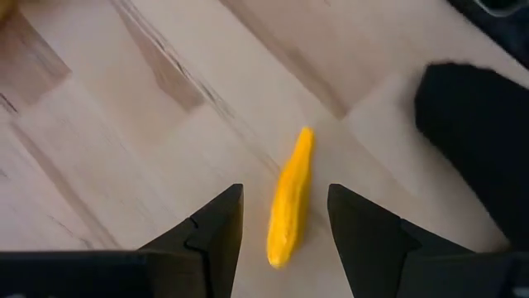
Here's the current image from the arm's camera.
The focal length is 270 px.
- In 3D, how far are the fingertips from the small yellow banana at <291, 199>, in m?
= 0.014
